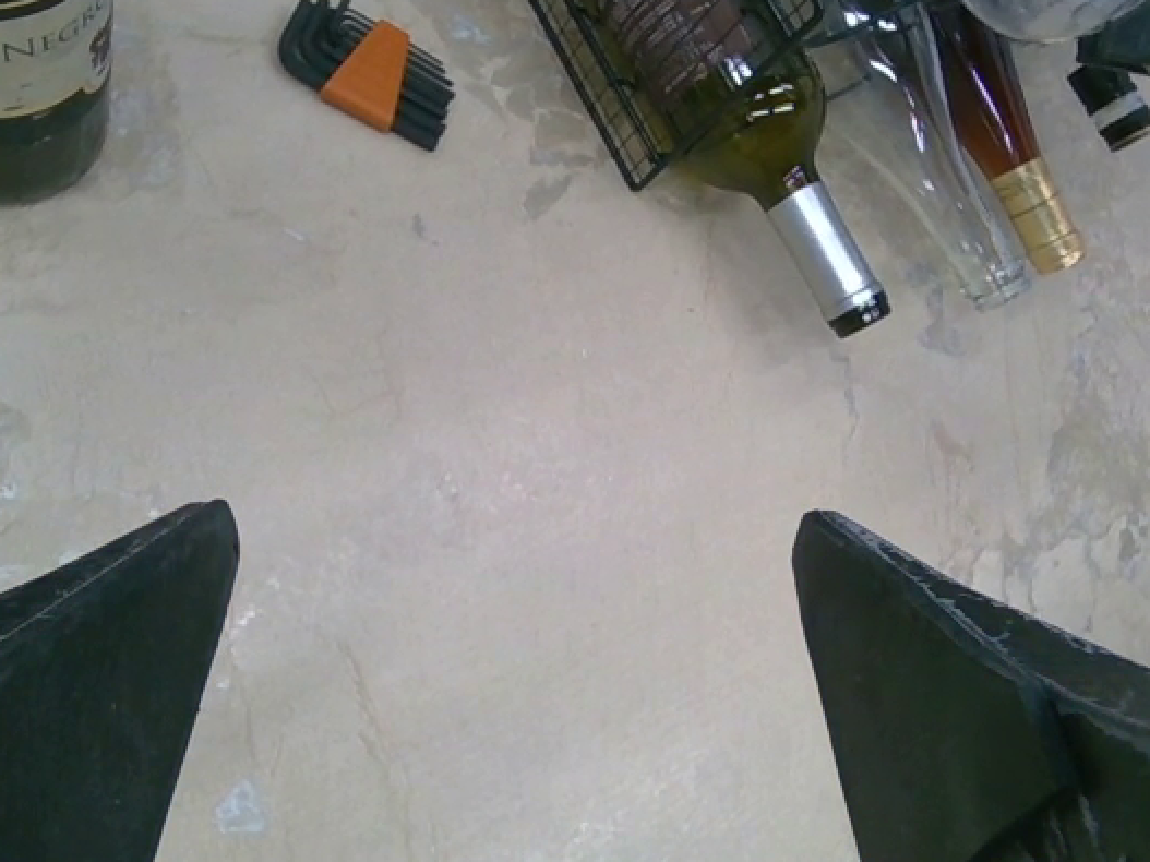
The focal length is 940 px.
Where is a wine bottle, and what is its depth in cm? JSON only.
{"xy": [974, 53], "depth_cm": 52.2}
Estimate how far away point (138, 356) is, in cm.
34.4
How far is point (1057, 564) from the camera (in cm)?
51.6
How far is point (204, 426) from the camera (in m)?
0.347
